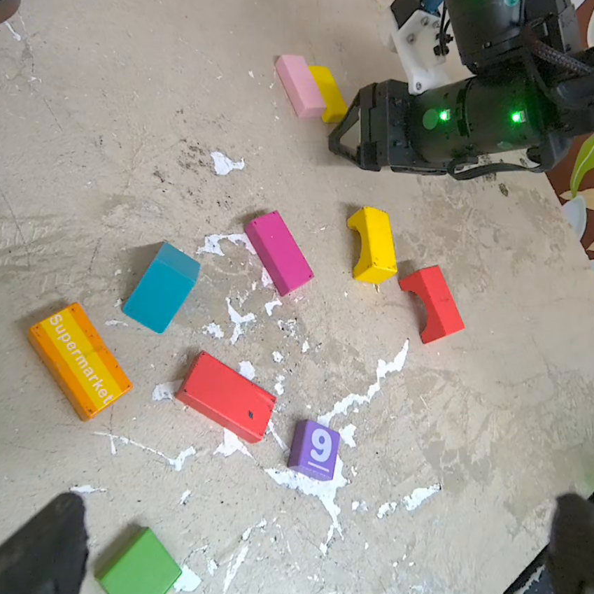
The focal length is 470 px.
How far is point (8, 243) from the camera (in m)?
0.281
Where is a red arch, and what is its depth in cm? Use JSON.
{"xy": [432, 304], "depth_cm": 42.4}
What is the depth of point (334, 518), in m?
0.325
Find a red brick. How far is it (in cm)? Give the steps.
Position in the image: (227, 395)
Edge pixels: (188, 373), (268, 423)
Apparent span = √((268 − 188)² + (423 − 373)²) = 94 px
True span ≈ 6.0 cm
Depth = focal length × true span ÷ apparent span = 470 × 6.0 ÷ 94 = 30.0 cm
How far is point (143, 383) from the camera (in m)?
0.292
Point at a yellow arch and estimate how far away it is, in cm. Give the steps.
Position in the image: (371, 245)
Edge pixels: (369, 207), (376, 284)
Apparent span = √((376 − 369)² + (284 − 207)²) = 77 px
True span ≈ 6.5 cm
Depth = focal length × true span ÷ apparent span = 470 × 6.5 ÷ 77 = 39.7 cm
